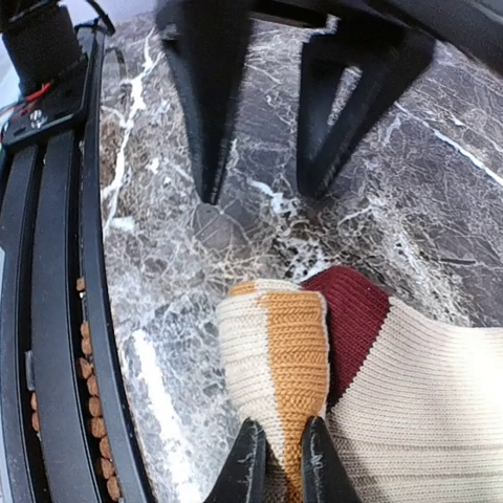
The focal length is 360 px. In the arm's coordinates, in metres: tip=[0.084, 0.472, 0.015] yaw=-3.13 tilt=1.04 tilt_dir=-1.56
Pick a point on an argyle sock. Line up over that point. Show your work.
Argyle sock: at (272, 329)
Where the gripper would land: (285, 438)
Gap right in the image: about -0.002 m
Gap up in the image: about 0.026 m
Image right, in the arm's axes = (cos(yaw), sin(yaw)) = (cos(-3.13), sin(-3.13)) = (-1.000, -0.012)
Image up, in the arm's axes = (-sin(yaw), cos(yaw)) = (0.012, -1.000)
Move = gap right * image right + gap up * image up = -0.002 * (-1.000, -0.012) + 0.026 * (0.012, -1.000) = (0.002, -0.026) m
Goal = tip + move = (0.084, 0.472) + (0.002, -0.026) = (0.086, 0.446) m
Length of the move = sqrt(0.002^2 + (-0.026)^2) = 0.026 m
Lined up to begin with (within 0.02 m)? 0.026 >= 0.02, so no
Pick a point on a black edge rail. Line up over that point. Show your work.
Black edge rail: at (135, 487)
Where the gripper would land: (285, 438)
Gap right in the image: about -0.050 m
Gap up in the image: about -0.020 m
Image right, in the arm's axes = (cos(yaw), sin(yaw)) = (cos(-3.13), sin(-3.13)) = (-1.000, -0.012)
Image up, in the arm's axes = (-sin(yaw), cos(yaw)) = (0.012, -1.000)
Move = gap right * image right + gap up * image up = -0.050 * (-1.000, -0.012) + (-0.020) * (0.012, -1.000) = (0.050, 0.021) m
Goal = tip + move = (0.084, 0.472) + (0.050, 0.021) = (0.134, 0.493) m
Length of the move = sqrt(0.050^2 + 0.021^2) = 0.054 m
Lined up to begin with (within 0.02 m)? 0.054 >= 0.02, so no
